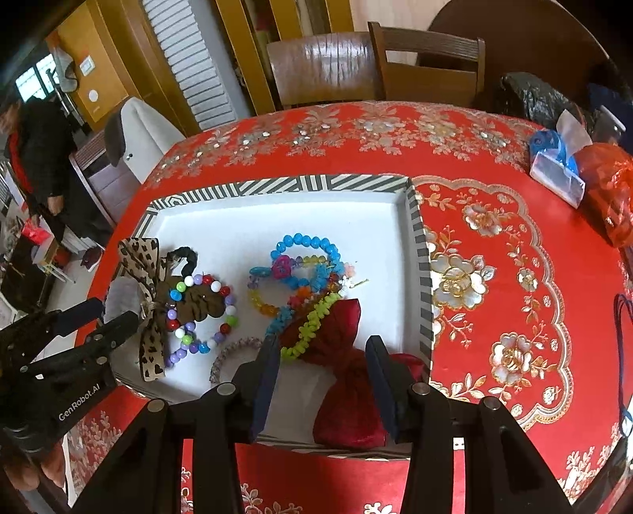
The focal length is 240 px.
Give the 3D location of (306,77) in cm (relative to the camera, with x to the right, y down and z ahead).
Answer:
(-4.1, -68.5, 61.2)

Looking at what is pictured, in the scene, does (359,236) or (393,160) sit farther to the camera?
(393,160)

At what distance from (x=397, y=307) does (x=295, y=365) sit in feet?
0.298

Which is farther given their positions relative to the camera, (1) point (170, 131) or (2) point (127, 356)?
(1) point (170, 131)

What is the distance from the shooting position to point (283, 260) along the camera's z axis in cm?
21.1

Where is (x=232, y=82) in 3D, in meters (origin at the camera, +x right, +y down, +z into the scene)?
(-0.362, -0.827, 0.721)

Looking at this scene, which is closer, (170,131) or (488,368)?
(488,368)

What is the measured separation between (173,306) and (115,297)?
3.58 inches

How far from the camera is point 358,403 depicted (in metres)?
0.136

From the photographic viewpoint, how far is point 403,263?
20.2 cm

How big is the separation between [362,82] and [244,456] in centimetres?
93.3

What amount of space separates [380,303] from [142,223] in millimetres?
304

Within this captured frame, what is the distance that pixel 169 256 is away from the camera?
0.237m

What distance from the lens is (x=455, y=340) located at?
16.7 cm

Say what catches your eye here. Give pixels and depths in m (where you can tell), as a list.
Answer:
- blue bead bracelet (305, 241)
- red bow (348, 368): 0.152 m
- blue-and-clear packet (558, 170)
- orange-red plastic bag (605, 190)

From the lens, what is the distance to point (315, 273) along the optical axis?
196 mm

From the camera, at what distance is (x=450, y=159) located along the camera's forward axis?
26.4 centimetres

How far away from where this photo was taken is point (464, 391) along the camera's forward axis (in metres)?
0.147
